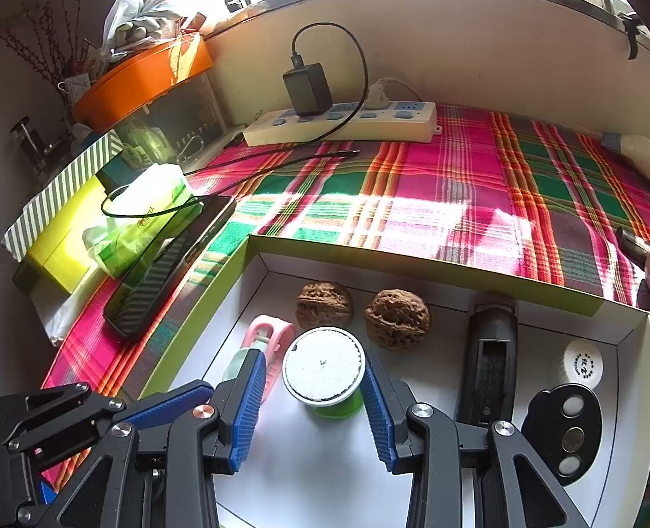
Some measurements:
Question: Which is nearer to the camera, would you say: the black charger at pixel (306, 89) or the spot at pixel (287, 280)? Tell me briefly.
Answer: That's the spot at pixel (287, 280).

Question: Could you estimate how far the dark phone at pixel (169, 271) is from the camera? Give it in meters. Tell me briefly.
Answer: Depth: 0.212 meters.

Question: Calculate the distance from the black charger at pixel (306, 89) to the dark phone at pixel (169, 271). Give it in meters. Tell me briefly.
Answer: The distance is about 0.257 meters.

Question: Is the plaid cloth at pixel (449, 184) in front of the spot at pixel (220, 170), as seen from the camera?
Answer: yes

Question: Depth estimate for the spot at pixel (483, 265), please. Give it in meters. Tell me briefly.
Answer: Somewhere near 0.153 meters.

Question: distance from camera to the spot at pixel (208, 438)? Give it in meters. Tell me briefly.
Answer: Close to 0.064 meters.

Question: Am I right that the spot at pixel (160, 143) is closer to the camera than the spot at pixel (273, 416), or not?
Answer: no

